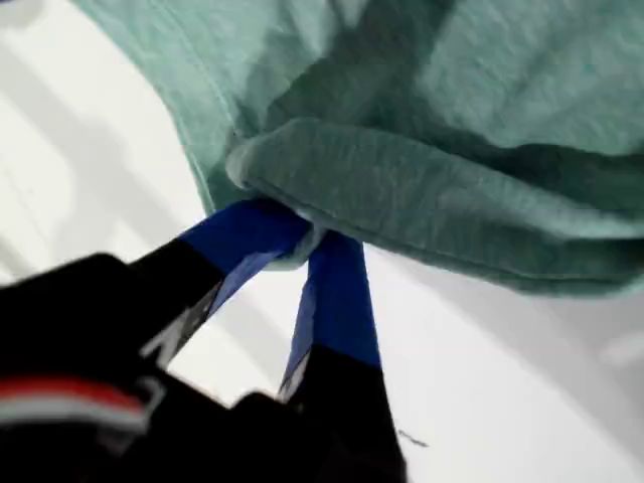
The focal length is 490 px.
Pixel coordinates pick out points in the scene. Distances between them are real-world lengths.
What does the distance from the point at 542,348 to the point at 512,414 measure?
0.115 ft

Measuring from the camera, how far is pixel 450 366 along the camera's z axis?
0.559ft

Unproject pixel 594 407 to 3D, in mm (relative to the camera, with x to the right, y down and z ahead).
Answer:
(80, 48, 145)

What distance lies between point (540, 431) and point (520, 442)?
1.1 centimetres

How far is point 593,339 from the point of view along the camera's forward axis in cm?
13.2

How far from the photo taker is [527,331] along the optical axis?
5.61 inches

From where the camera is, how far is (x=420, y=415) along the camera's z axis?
0.196 meters

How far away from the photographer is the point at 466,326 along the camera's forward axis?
0.156 metres

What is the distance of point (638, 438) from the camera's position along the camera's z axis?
14.2cm

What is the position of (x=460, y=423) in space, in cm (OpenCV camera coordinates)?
(5.3, 6.8, 18.4)

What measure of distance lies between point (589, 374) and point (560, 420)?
0.024 metres

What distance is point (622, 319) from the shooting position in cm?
12.4

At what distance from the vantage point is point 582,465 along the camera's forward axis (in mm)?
161

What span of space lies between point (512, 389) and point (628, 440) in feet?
0.109

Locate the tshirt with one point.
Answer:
(452, 201)
